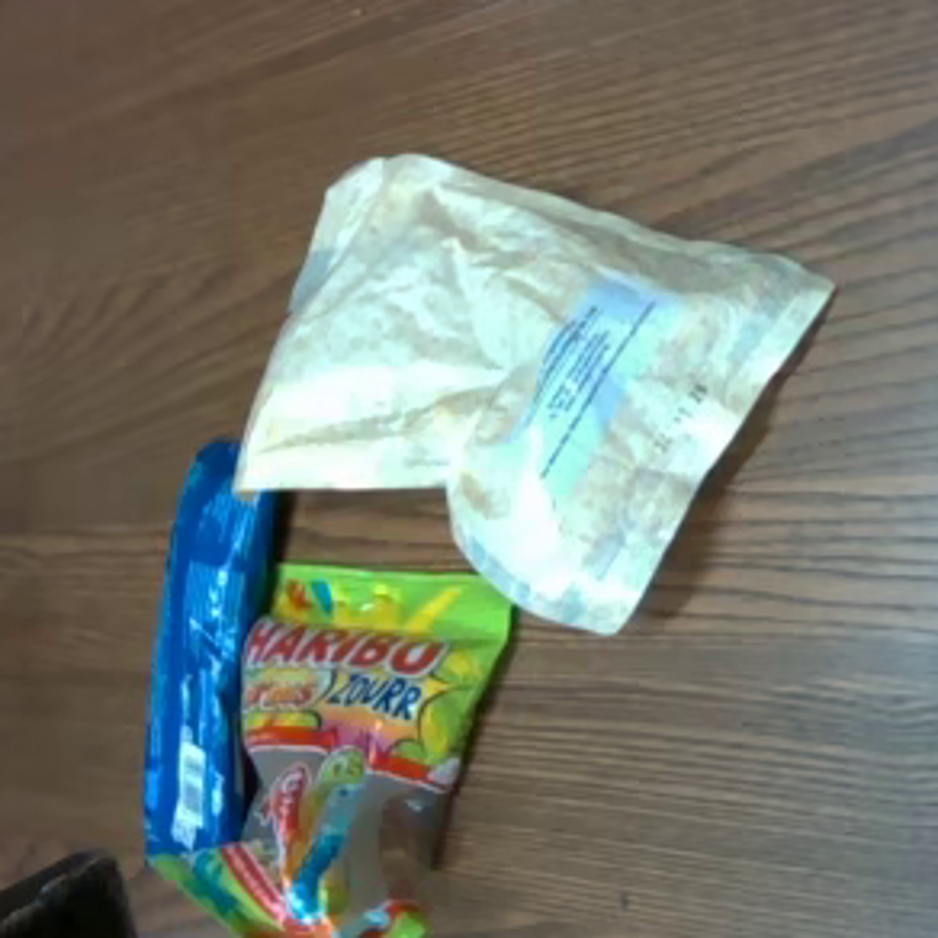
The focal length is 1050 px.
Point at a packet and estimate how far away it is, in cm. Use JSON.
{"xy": [528, 358], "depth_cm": 36.2}
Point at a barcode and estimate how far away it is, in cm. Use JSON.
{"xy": [194, 753], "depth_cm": 46.0}
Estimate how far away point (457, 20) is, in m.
0.432
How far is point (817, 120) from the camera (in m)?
0.361
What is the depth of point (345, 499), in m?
0.456
